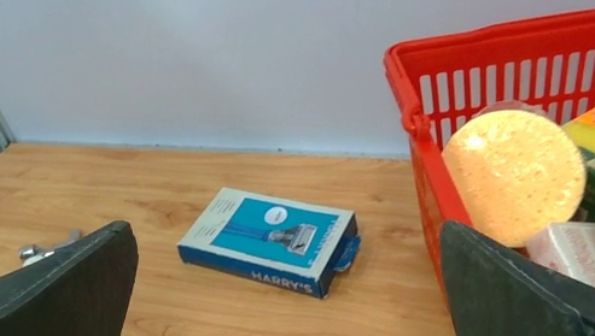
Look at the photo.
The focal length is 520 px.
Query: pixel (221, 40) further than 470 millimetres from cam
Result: Yes
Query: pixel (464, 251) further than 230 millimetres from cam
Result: No
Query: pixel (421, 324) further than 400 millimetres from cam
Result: Yes
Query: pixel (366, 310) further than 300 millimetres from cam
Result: Yes
